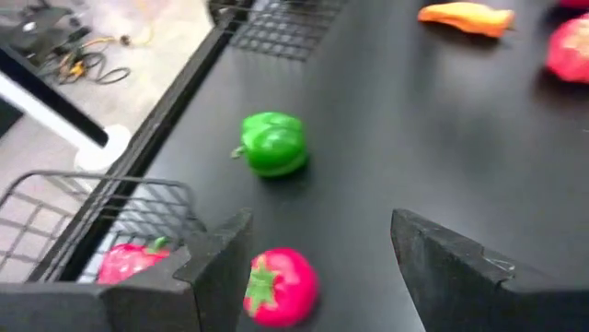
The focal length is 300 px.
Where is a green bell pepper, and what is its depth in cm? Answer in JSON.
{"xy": [271, 144], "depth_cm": 34.0}
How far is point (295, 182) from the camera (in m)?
0.378
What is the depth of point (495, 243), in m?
0.293
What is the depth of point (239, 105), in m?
0.468
